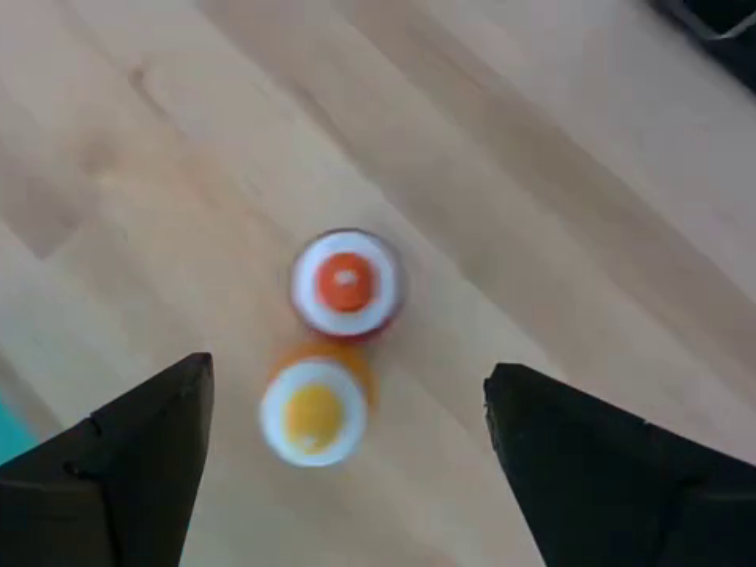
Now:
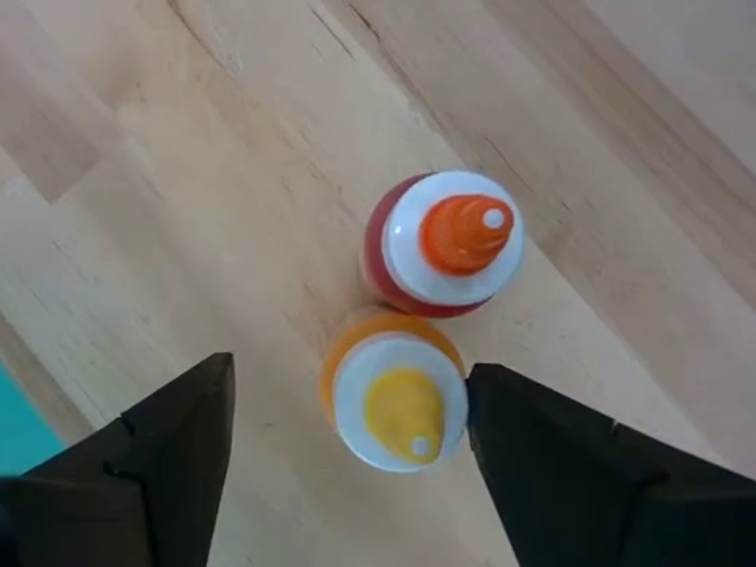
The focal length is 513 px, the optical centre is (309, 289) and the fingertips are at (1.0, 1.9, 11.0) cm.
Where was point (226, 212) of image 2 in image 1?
[191, 258]
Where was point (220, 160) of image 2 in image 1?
[183, 214]
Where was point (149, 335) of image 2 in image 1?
[133, 368]
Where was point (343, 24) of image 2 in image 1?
[289, 97]
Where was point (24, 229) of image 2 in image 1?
[20, 285]
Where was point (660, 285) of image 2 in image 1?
[566, 297]
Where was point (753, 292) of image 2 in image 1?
[647, 299]
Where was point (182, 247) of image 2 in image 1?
[156, 290]
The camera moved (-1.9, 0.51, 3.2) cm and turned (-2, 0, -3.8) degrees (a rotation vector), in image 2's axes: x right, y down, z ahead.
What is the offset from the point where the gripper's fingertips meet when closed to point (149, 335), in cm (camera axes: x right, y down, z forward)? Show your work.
In image 1: (133, 368)
Lens distortion: small
With the camera's turn undone = (133, 368) rotated by (2, 0, 3.8) degrees = (130, 338)
Disparity in x = 130 - 149 = -19 px
Pixels from centre = 130 - 309 = -179 px
Depth = (focal length × move right - pixels from centre × move ahead) / disparity = (513 × (-1.9) - (-179) × 3.2) / (-19) = (-974.7 - (-572.8)) / (-19) = -401.9 / (-19) = 21.2 cm
Right of the camera = (x - centre x) × depth / focal length = (149 - 309) × 21.2 / 513 = -6.6 cm
Down from the camera = (y - centre y) × depth / focal length = (335 - 289) × 21.2 / 513 = 1.9 cm
From the fingertips = (right, down, depth) - fingertips = (-6.6, 1.9, 21.2) - (1.0, 1.9, 11.0) = (-7.6, 0.0, 10.2) cm
Between the fingers? no
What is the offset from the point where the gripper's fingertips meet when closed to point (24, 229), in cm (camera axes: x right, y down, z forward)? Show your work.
In image 1: (20, 285)
Lens distortion: small
With the camera's turn undone = (20, 285) rotated by (2, 0, 3.8) degrees = (21, 248)
Disparity in y = 248 - 229 = 19 px
Pixels from centre = 248 - 289 = -41 px
Depth = (focal length × move down - pixels from centre × move ahead) / disparity = (513 × 0.51 - (-41) × 3.2) / 19 = (261.63 - (-131.2)) / 19 = 392.83 / 19 = 20.7 cm
Right of the camera = (x - centre x) × depth / focal length = (24 - 309) × 20.7 / 513 = -11.5 cm
Down from the camera = (y - centre y) × depth / focal length = (229 - 289) × 20.7 / 513 = -2.4 cm
From the fingertips = (right, down, depth) - fingertips = (-11.5, -2.4, 20.7) - (1.0, 1.9, 11.0) = (-12.5, -4.3, 9.7) cm
Between the fingers? no
